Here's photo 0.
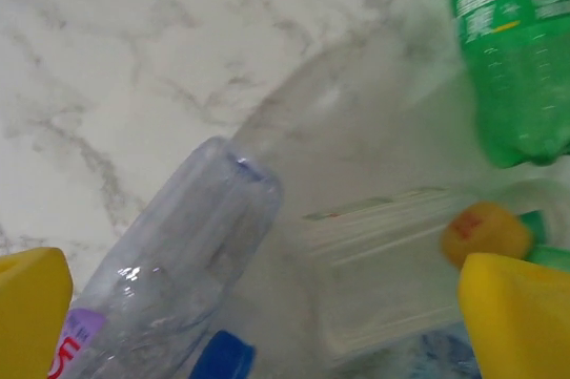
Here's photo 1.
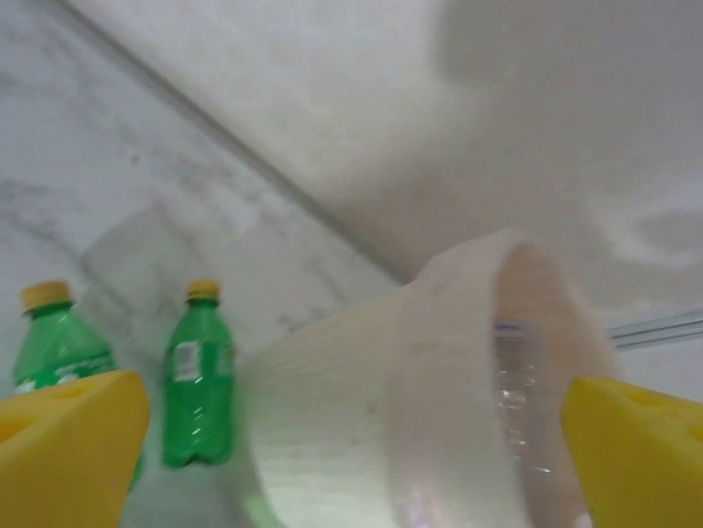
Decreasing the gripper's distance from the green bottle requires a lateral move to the left.
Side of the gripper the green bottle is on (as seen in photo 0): right
